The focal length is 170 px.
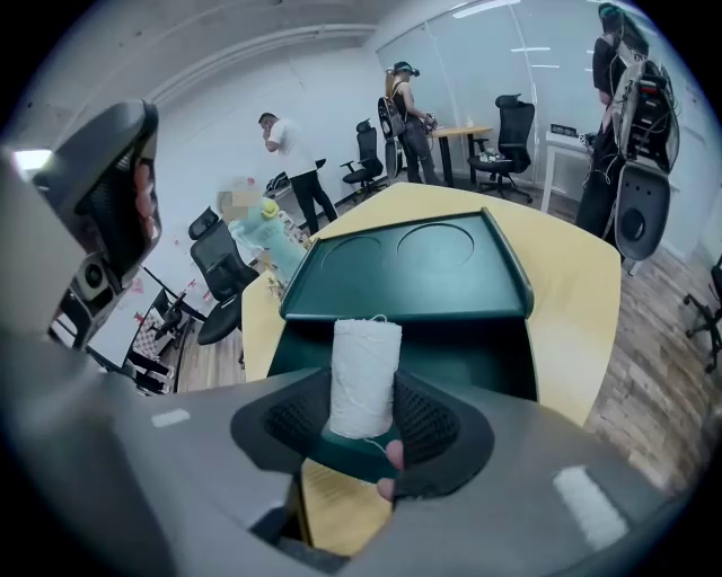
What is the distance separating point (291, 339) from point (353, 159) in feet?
10.004

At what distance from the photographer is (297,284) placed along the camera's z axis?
196mm

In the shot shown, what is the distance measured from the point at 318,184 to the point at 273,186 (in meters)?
0.547

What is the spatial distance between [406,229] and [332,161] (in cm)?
281.1

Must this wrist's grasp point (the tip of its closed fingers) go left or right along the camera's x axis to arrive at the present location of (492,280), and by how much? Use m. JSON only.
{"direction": "right", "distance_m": 0.111}

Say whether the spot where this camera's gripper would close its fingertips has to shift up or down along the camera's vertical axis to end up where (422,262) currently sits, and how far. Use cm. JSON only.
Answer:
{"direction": "up", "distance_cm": 7.5}

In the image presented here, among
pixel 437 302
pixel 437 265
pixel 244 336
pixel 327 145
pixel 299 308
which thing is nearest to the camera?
pixel 437 302

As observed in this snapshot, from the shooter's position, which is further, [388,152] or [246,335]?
[388,152]

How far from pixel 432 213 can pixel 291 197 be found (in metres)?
2.544

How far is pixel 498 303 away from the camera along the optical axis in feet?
0.344

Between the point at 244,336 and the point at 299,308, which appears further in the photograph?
the point at 244,336

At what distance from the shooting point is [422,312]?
0.126 meters

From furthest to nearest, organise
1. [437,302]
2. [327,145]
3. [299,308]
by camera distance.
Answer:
[327,145]
[299,308]
[437,302]

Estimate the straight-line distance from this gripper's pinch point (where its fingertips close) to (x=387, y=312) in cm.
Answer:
5.1

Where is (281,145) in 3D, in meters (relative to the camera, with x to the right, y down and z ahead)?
(-0.802, -1.372, 1.295)

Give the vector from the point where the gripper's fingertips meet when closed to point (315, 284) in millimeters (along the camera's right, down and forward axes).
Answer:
(-48, -54, 85)

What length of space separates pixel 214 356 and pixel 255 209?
1963mm

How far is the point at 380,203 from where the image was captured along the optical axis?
439 millimetres

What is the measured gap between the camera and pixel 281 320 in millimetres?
271

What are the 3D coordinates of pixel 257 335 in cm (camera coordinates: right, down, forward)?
(-18.8, 9.0, 26.9)

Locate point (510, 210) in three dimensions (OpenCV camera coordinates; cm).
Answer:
(28.3, -14.4, 24.8)

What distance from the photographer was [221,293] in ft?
3.630

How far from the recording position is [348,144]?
7.255ft

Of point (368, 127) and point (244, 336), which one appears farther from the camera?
point (368, 127)

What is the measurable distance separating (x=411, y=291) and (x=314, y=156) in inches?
111.55

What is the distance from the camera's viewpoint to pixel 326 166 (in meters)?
2.262

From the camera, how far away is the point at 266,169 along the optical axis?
74.04 inches
